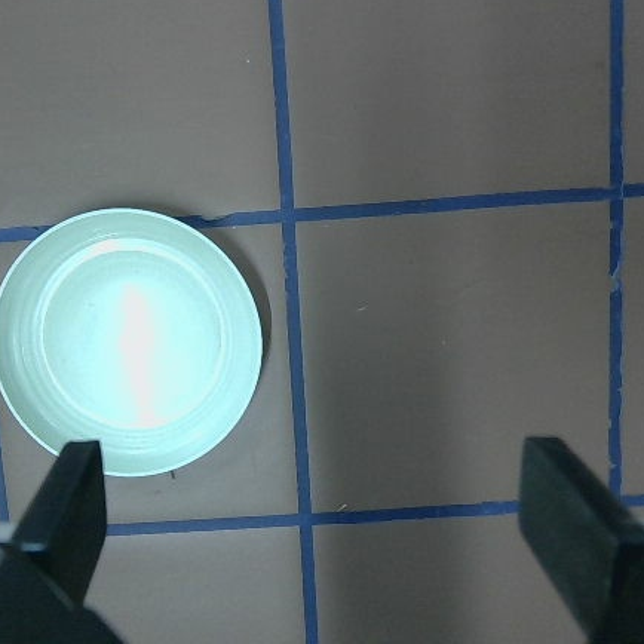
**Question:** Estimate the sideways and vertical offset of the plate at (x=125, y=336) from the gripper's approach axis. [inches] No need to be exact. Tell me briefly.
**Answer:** Move 5 in to the left and 3 in down.

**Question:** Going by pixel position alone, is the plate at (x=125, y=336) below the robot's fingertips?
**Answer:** No.

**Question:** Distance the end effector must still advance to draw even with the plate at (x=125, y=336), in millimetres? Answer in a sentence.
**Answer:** The forward offset of the plate at (x=125, y=336) from the gripper's fingertips along the tool axis is 350 mm.

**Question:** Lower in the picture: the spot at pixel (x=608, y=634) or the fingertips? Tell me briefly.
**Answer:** The spot at pixel (x=608, y=634) is lower in the picture.

